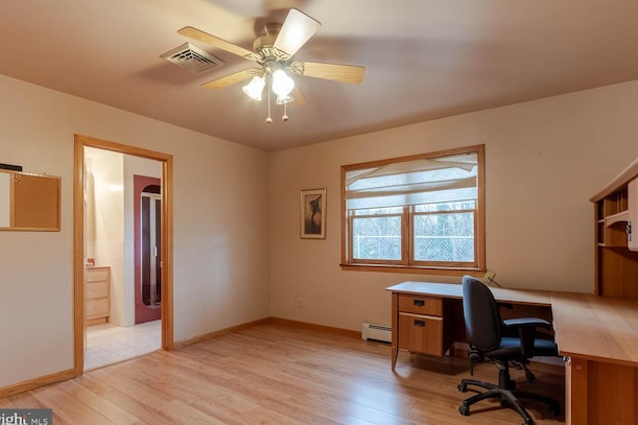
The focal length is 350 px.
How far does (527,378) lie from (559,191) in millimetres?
1606

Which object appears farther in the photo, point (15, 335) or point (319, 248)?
point (319, 248)

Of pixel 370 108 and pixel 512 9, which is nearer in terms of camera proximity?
pixel 512 9

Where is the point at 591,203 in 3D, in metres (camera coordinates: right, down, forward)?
(2.30, -0.08, 2.95)

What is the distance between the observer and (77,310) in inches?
118

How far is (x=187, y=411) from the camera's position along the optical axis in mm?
2409

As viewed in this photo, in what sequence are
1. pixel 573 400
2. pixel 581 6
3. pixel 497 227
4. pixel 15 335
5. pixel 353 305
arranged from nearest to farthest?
pixel 573 400 → pixel 581 6 → pixel 15 335 → pixel 497 227 → pixel 353 305

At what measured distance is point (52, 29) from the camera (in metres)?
2.02

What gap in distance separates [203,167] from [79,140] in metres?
1.33

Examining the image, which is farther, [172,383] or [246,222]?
[246,222]

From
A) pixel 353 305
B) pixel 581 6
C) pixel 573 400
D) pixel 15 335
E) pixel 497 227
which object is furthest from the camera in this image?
pixel 353 305

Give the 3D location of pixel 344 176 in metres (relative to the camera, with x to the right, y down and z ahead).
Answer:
(0.32, -0.45, 4.38)

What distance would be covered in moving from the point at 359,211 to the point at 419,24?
2512 mm

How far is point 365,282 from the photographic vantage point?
415 cm

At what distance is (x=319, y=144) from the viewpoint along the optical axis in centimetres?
462

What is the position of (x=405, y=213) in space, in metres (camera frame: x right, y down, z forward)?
(0.98, 0.01, 3.91)

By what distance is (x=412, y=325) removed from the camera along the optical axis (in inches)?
122

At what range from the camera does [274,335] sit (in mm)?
4280

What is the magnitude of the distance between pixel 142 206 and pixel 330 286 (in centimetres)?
298

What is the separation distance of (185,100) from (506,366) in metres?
3.35

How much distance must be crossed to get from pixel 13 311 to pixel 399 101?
363cm

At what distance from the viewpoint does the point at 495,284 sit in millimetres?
3320

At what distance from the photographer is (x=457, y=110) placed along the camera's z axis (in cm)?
344
